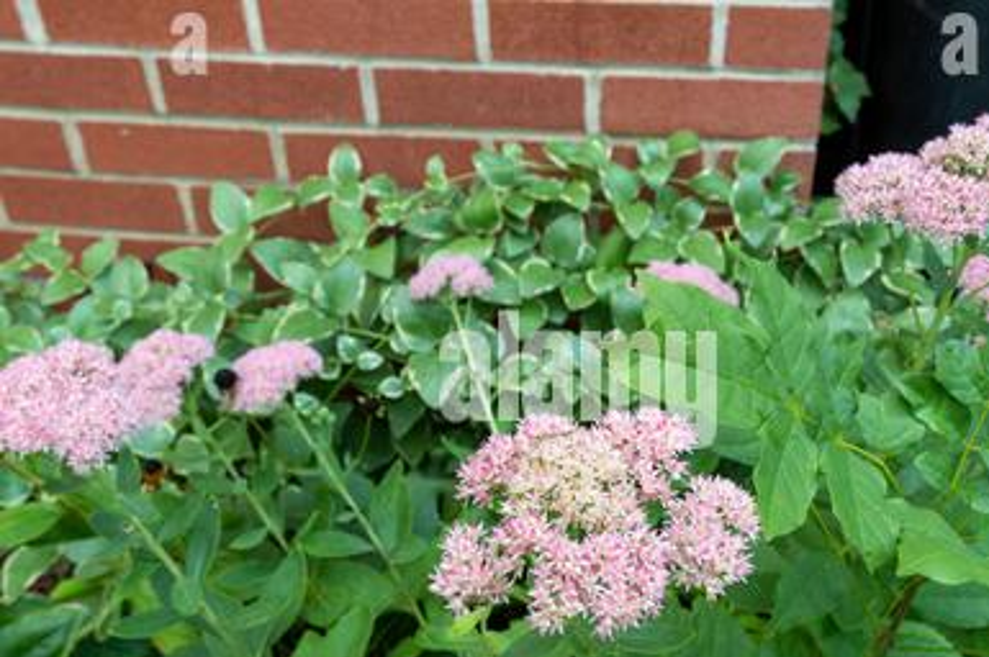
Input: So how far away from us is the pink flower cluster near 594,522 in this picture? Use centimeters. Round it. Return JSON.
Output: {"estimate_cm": 77}
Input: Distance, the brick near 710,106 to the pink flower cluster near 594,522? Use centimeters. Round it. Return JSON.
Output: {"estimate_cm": 65}
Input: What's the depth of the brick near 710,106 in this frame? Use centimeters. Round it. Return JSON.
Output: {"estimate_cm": 135}
